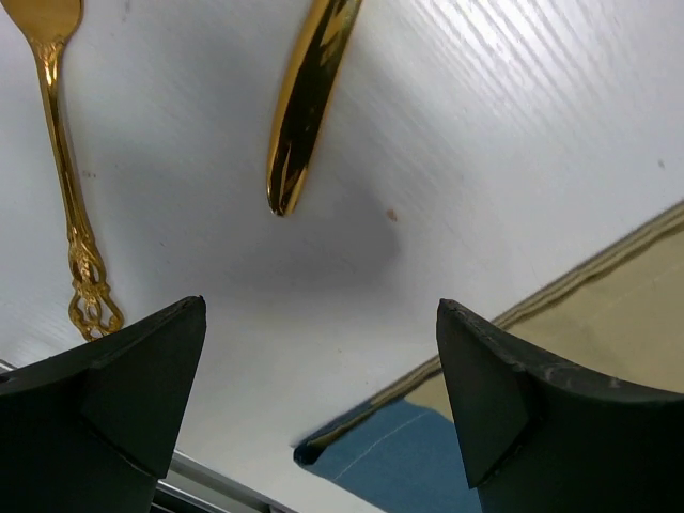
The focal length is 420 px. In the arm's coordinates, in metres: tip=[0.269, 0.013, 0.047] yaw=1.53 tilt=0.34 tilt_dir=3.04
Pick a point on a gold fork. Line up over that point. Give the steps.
Gold fork: pixel (48, 21)
Going straight down, the gripper lands at: (320, 255)
Error right in the image ≈ -0.086 m
Error up in the image ≈ 0.089 m
Image right, in the arm's axes = (cos(yaw), sin(yaw)) = (cos(1.53), sin(1.53)) = (0.041, 0.999)
Image up, in the arm's axes = (-sin(yaw), cos(yaw)) = (-0.999, 0.041)
Move = error right * image right + error up * image up = -0.086 * (0.041, 0.999) + 0.089 * (-0.999, 0.041) = (-0.092, -0.082) m
Target = tip + move = (0.269, 0.013) + (-0.092, -0.082) = (0.177, -0.069) m
Distance to move = sqrt((-0.092)^2 + (-0.082)^2) = 0.123 m
Already lined up (within 0.02 m)? 0.123 >= 0.02, so no
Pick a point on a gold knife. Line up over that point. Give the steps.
Gold knife: pixel (326, 31)
Going straight down, the gripper lands at: (320, 255)
Error right in the image ≈ 0.004 m
Error up in the image ≈ 0.085 m
Image right, in the arm's axes = (cos(yaw), sin(yaw)) = (cos(1.53), sin(1.53)) = (0.041, 0.999)
Image up, in the arm's axes = (-sin(yaw), cos(yaw)) = (-0.999, 0.041)
Move = error right * image right + error up * image up = 0.004 * (0.041, 0.999) + 0.085 * (-0.999, 0.041) = (-0.085, 0.007) m
Target = tip + move = (0.269, 0.013) + (-0.085, 0.007) = (0.184, 0.020) m
Distance to move = sqrt((-0.085)^2 + 0.007^2) = 0.085 m
Already lined up (within 0.02 m)? 0.085 >= 0.02, so no
